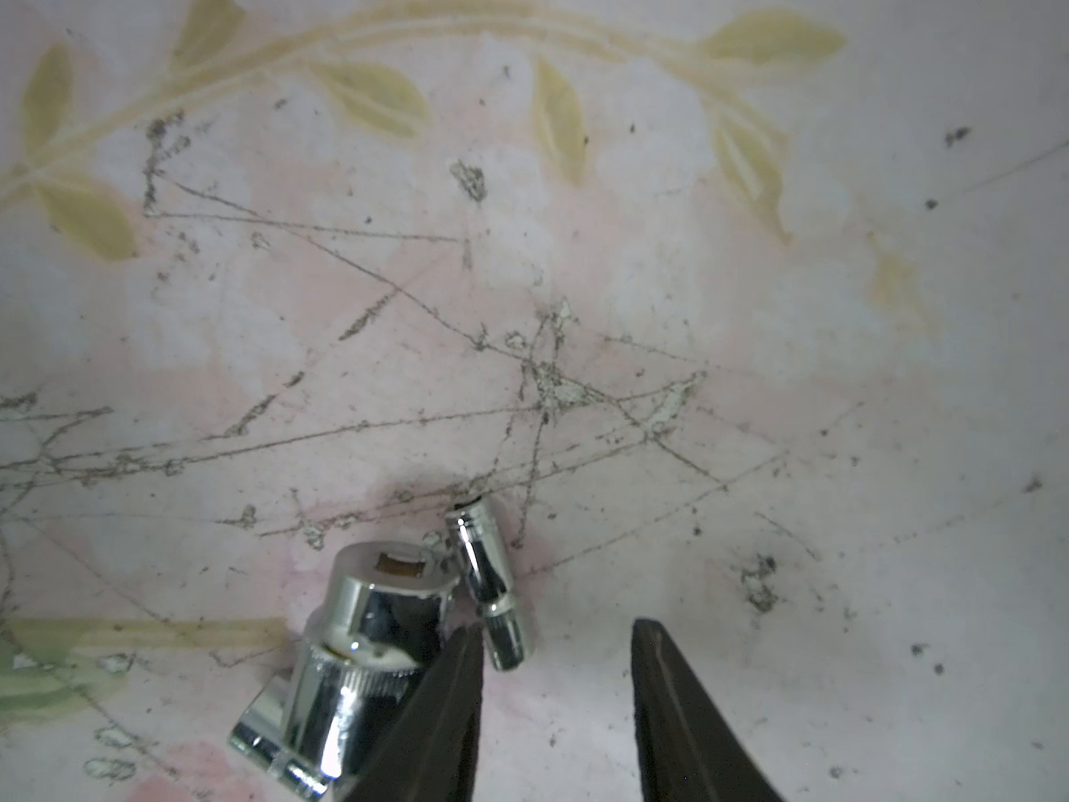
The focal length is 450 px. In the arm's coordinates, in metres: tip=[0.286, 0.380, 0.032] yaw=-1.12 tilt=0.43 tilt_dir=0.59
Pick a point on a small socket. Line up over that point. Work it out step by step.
Small socket: pixel (490, 591)
Going straight down, the gripper lands at: (559, 609)
Error right in the image ≈ -0.017 m
Error up in the image ≈ 0.007 m
Image right, in the arm's axes = (cos(yaw), sin(yaw)) = (cos(-1.12), sin(-1.12)) = (0.436, -0.900)
Image up, in the arm's axes = (-sin(yaw), cos(yaw)) = (0.900, 0.436)
Move = error right · image right + error up · image up = -0.017 · (0.436, -0.900) + 0.007 · (0.900, 0.436) = (-0.001, 0.018) m
New position = tip + move = (0.286, 0.380) + (-0.001, 0.018) = (0.285, 0.398) m
Length of the move = √((-0.001)² + 0.018²) = 0.018 m
Already lined up (within 0.02 m)? 0.018 < 0.02, so yes
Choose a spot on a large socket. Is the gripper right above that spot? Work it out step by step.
Large socket: pixel (363, 645)
Going straight down, the gripper lands at: (559, 609)
Error right in the image ≈ -0.040 m
Error up in the image ≈ 0.002 m
Image right, in the arm's axes = (cos(yaw), sin(yaw)) = (cos(-1.12), sin(-1.12)) = (0.436, -0.900)
Image up, in the arm's axes = (-sin(yaw), cos(yaw)) = (0.900, 0.436)
Move = error right · image right + error up · image up = -0.040 · (0.436, -0.900) + 0.002 · (0.900, 0.436) = (-0.016, 0.037) m
New position = tip + move = (0.286, 0.380) + (-0.016, 0.037) = (0.270, 0.417) m
Length of the move = √((-0.016)² + 0.037²) = 0.040 m
Lined up (within 0.02 m)? 0.040 ≥ 0.02, so no
